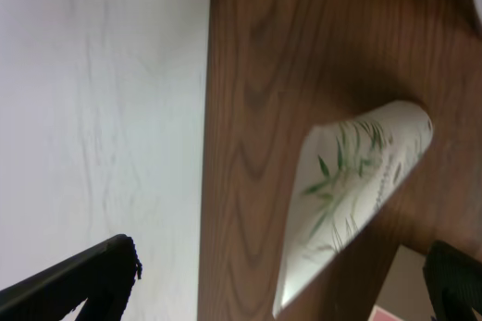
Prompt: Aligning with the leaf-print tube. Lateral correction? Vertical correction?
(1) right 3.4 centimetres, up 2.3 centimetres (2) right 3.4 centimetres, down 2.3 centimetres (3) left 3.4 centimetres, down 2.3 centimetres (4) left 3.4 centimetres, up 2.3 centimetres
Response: (1)

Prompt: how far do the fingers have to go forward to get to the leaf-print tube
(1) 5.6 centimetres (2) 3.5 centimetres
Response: (2)

